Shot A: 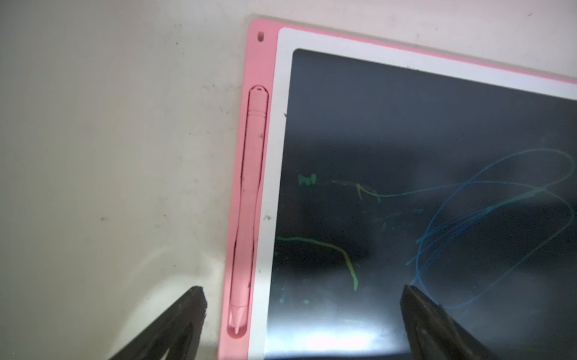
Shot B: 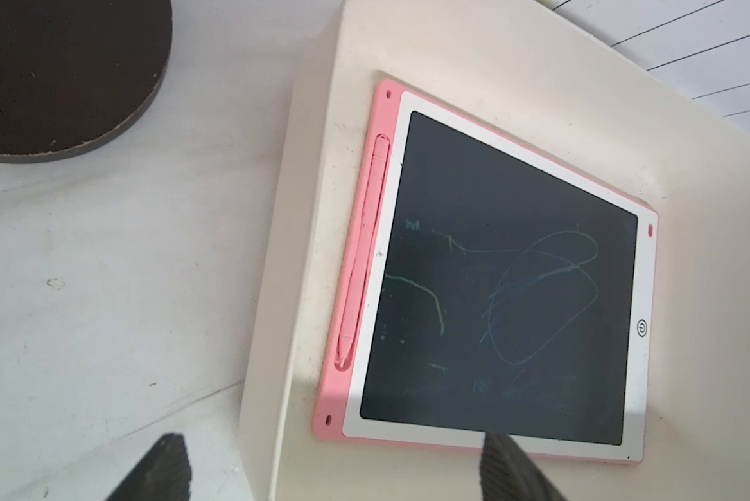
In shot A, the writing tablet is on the right.
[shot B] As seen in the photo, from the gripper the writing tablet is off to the right.
